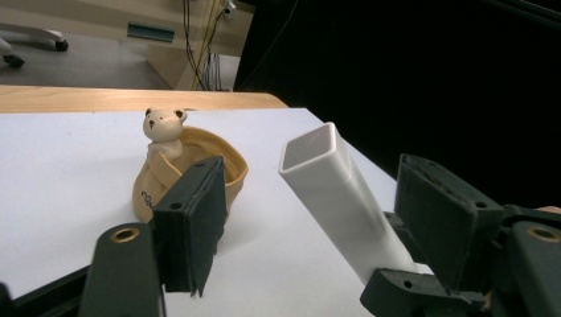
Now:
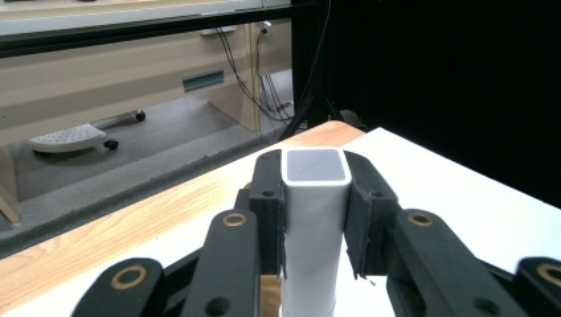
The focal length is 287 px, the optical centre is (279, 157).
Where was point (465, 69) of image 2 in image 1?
[379, 105]
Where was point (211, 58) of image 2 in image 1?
[166, 14]
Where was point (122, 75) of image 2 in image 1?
out of view
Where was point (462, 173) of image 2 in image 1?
[352, 154]
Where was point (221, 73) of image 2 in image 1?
[172, 33]
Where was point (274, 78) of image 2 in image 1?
[222, 60]
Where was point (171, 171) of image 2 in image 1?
hidden
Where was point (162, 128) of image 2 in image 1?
[85, 67]
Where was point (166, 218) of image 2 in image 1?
[99, 107]
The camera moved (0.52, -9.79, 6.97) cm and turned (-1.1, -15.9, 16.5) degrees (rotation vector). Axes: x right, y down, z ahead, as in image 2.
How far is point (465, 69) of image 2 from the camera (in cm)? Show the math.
Match in image 1: (379, 105)
Lens distortion: small
With the camera's turn undone = (379, 105) rotated by (1.1, 15.9, -16.5) degrees = (456, 49)
Parallax in y = 49 - 69 = -20 px
Pixels from centre = 49 - 157 = -108 px
Depth = (focal length * move down - pixels from centre * move ahead) / parallax = (287 * (-9.79) - (-108) * 6.97) / (-20) = (-2809.73 - (-752.76)) / (-20) = -2056.97 / (-20) = 102.8 cm
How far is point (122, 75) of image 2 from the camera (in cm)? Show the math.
Match in image 1: out of view, so can't triangulate
Estimated depth: about 115.3 cm
